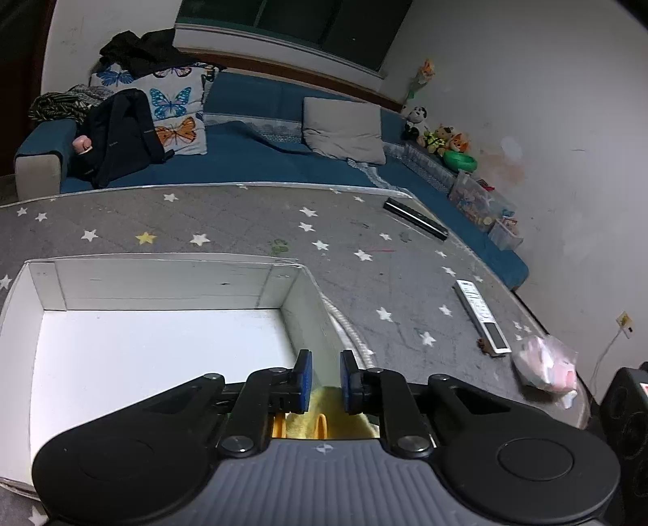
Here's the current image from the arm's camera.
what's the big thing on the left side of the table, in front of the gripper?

It's an open, shallow white box.

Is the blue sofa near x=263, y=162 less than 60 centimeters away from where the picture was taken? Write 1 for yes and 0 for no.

0

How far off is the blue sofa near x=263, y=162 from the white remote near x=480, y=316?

129.7 centimeters

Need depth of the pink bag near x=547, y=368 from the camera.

35.3 centimeters

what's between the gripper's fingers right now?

Something yellow, not clearly identifiable

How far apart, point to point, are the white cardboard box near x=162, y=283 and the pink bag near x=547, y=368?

51.4 centimeters

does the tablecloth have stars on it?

Yes, it's grey with a star pattern.

